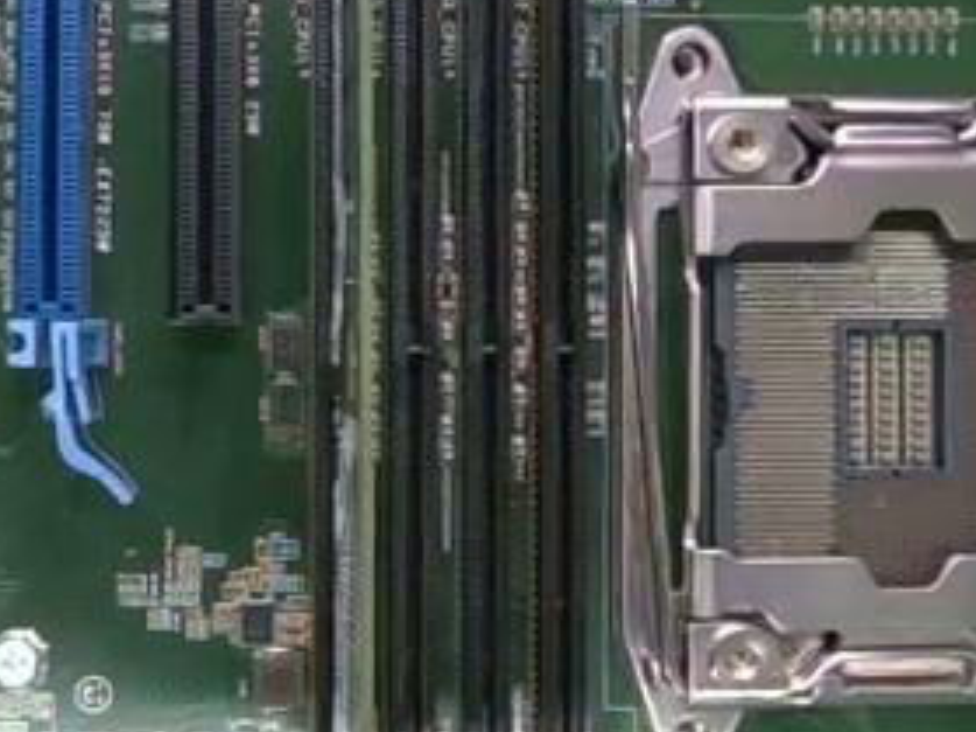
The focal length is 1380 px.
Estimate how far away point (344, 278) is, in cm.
19.1
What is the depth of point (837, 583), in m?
0.189
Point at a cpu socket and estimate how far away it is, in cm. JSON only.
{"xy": [897, 390], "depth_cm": 19.2}
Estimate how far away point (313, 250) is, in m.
0.192
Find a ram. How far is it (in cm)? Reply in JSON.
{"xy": [365, 313], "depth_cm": 19.1}
